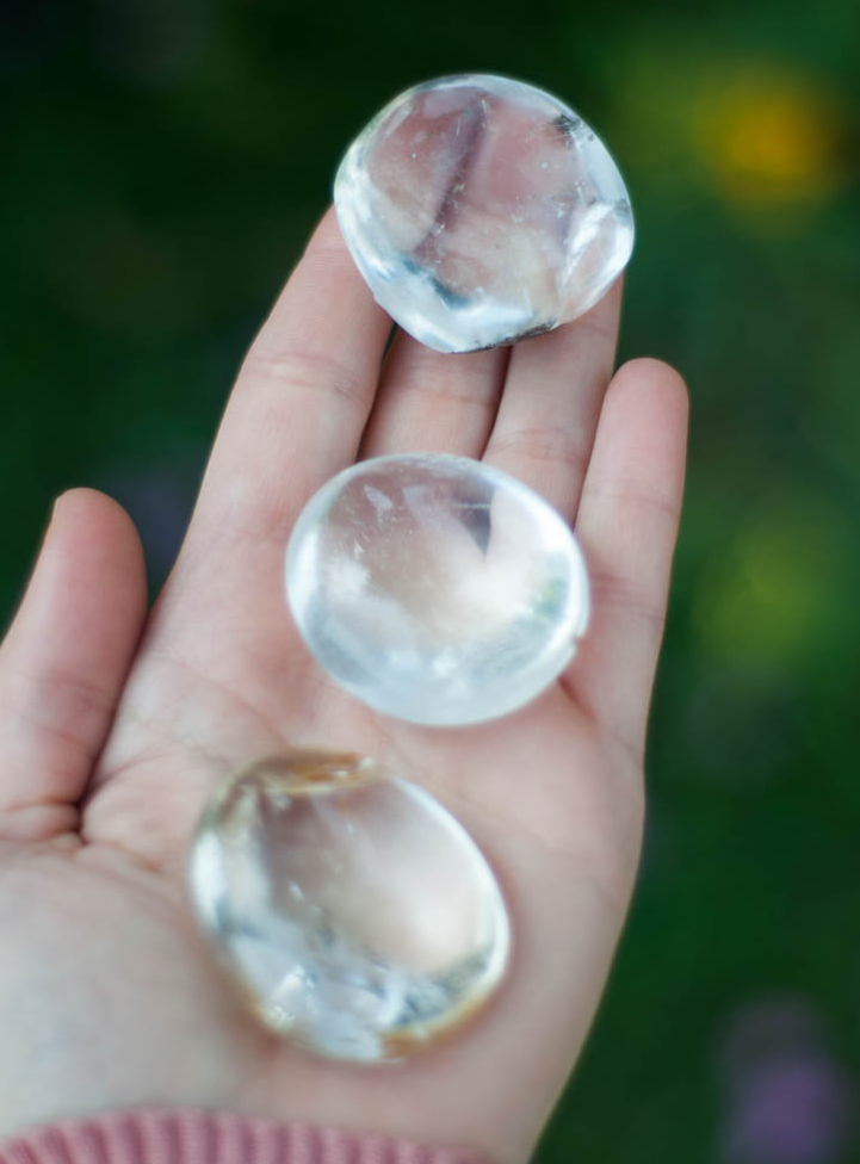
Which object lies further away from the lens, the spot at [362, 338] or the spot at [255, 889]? spot at [362, 338]
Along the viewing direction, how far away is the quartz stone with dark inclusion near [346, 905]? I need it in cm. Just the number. 22.9
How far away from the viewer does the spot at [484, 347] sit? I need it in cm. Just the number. 26.8
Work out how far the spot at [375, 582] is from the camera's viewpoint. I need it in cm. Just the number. 24.7
